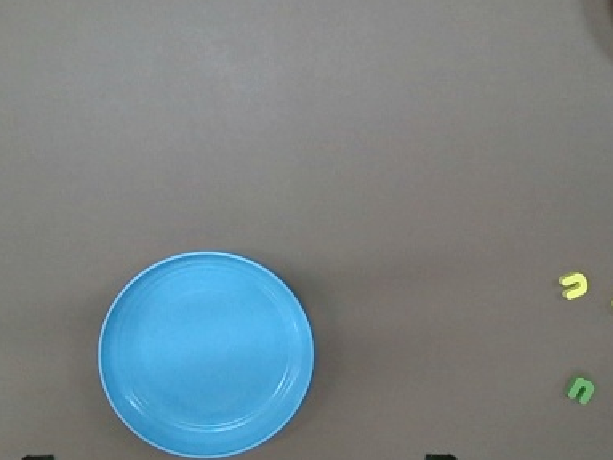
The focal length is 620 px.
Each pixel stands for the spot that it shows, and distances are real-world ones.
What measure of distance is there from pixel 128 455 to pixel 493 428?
0.366 metres

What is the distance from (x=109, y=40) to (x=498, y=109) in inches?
14.41

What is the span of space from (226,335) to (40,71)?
0.294 metres

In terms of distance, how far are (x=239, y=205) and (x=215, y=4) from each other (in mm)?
183

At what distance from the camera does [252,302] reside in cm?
58.6

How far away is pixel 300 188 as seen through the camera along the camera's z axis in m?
0.584

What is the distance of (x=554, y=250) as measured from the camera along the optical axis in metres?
0.620

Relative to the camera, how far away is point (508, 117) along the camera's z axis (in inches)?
23.55

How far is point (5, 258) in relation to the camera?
561mm

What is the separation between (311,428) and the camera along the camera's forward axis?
0.614 m

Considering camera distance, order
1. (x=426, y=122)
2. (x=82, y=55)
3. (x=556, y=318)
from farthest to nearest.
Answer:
(x=556, y=318) > (x=426, y=122) > (x=82, y=55)

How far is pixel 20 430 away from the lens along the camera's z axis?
0.582 meters

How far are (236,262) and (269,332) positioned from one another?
0.254ft

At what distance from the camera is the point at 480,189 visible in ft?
1.981

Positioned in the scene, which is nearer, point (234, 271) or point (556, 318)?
point (234, 271)

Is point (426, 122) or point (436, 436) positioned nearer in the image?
point (426, 122)

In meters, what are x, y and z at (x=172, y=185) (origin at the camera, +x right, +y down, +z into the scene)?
(-0.125, -0.041, 0.570)

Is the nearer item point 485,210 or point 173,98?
point 173,98

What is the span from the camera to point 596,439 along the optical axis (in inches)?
25.59

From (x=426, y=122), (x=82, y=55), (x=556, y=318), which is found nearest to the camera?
(x=82, y=55)

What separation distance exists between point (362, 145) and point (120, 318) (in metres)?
0.277

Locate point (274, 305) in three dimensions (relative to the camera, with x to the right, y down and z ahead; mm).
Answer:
(-31, 71, 587)

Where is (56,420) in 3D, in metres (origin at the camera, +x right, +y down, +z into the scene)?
(-0.241, 0.183, 0.585)
